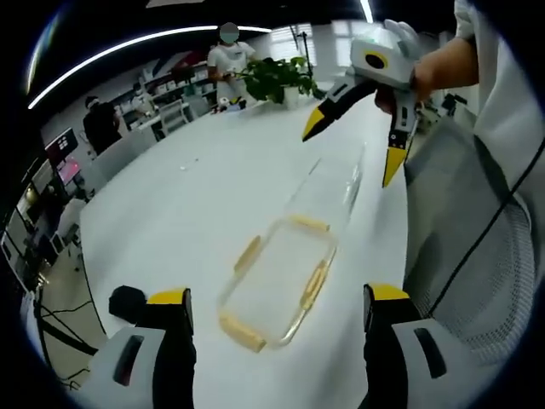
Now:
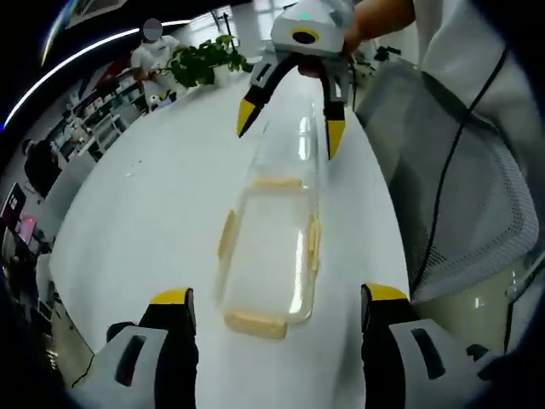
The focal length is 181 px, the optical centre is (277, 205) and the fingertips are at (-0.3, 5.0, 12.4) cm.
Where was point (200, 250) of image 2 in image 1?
[222, 258]
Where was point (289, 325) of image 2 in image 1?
[267, 344]
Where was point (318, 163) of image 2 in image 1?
[351, 212]
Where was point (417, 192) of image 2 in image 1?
[435, 267]
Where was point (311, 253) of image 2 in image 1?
[307, 294]
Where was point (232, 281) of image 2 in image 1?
[237, 293]
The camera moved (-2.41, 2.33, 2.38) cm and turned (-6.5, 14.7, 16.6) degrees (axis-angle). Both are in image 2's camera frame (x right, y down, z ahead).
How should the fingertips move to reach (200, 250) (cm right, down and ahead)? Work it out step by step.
Match in image 1: (222, 258)
Lens distortion: too large to triangulate
Estimated depth ≈ 22.1 cm
Right of the camera ≈ -10.2 cm
Down from the camera ≈ 6.0 cm
Offset = (right, down, depth) - fingertips = (-10.2, 6.0, 22.1) - (-0.3, 5.0, 12.4) = (-9.9, 1.0, 9.7) cm
Between the fingers? no
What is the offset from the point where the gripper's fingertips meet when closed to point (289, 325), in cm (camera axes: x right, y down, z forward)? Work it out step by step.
Match in image 1: (267, 344)
Lens distortion: too large to triangulate
Estimated depth ≈ 15.5 cm
Right of the camera ≈ 1.2 cm
Down from the camera ≈ 12.3 cm
Offset = (right, down, depth) - fingertips = (1.2, 12.3, 15.5) - (-0.3, 5.0, 12.4) = (1.5, 7.3, 3.1) cm
Between the fingers? no
